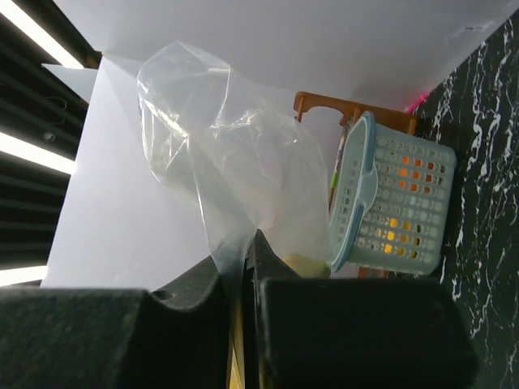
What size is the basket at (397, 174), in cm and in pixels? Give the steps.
Physical size ≈ 23.4 cm
Opposite edges: (380, 268), (403, 134)
Apparent size = √((403 − 380)² + (268 − 134)²) = 136 px
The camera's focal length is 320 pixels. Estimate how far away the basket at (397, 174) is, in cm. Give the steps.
Distance from the camera = focal length × physical size / apparent size = 320 × 23.4 / 136 = 55.1 cm
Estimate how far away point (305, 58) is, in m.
0.79
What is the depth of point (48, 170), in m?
2.34
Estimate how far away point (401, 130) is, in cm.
78.5
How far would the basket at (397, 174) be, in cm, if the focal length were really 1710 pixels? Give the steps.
Distance from the camera = focal length × physical size / apparent size = 1710 × 23.4 / 136 = 294.2 cm
